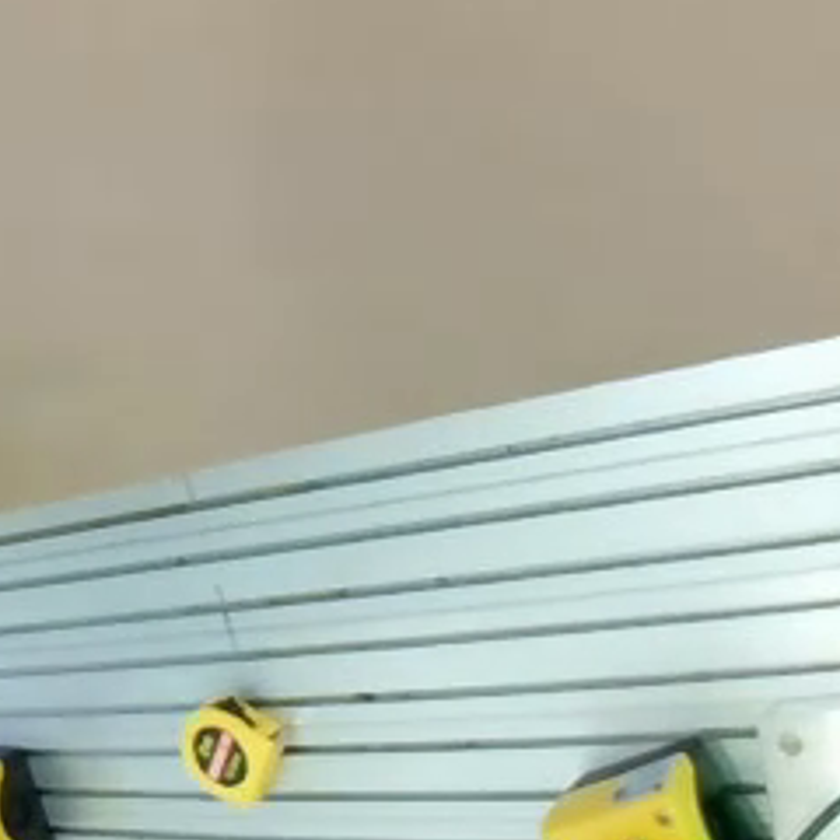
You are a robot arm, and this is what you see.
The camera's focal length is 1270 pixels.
is the yellow tape measure thinner than 1 inch across
Write 1 for yes and 0 for no.
0
